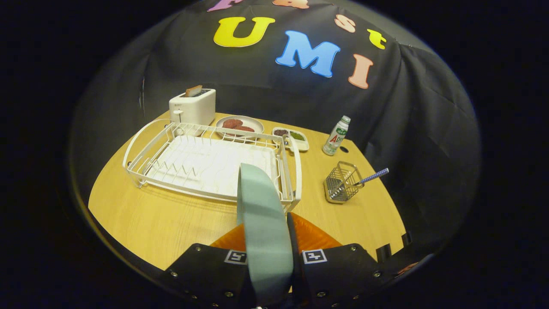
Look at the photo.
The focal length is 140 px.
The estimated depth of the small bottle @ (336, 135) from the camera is 20 in.
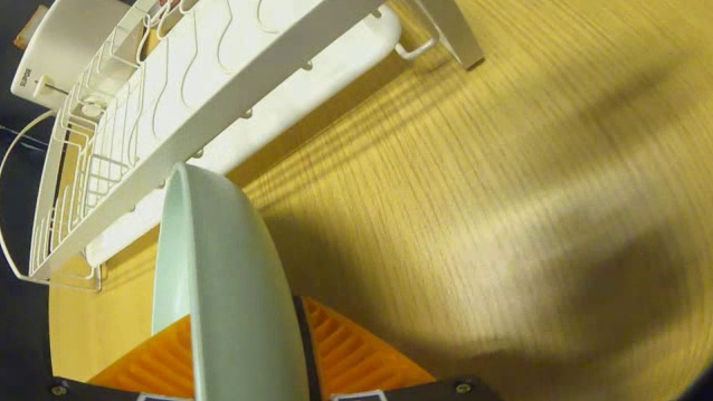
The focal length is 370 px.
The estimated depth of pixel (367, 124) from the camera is 8 in.
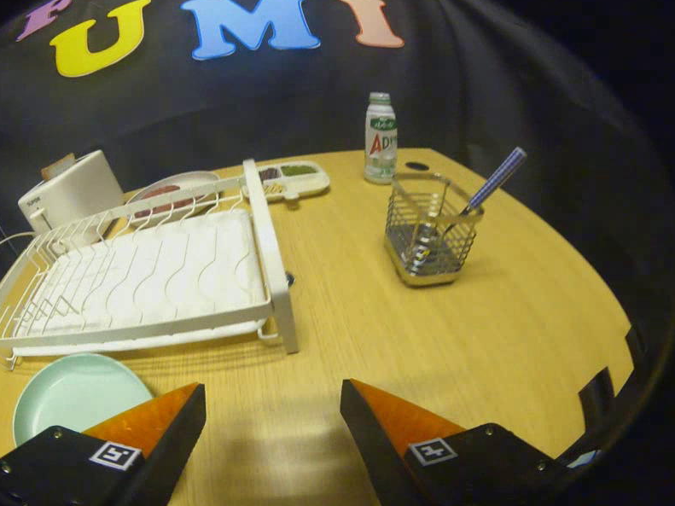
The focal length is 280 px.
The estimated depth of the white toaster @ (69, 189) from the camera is 11 in.
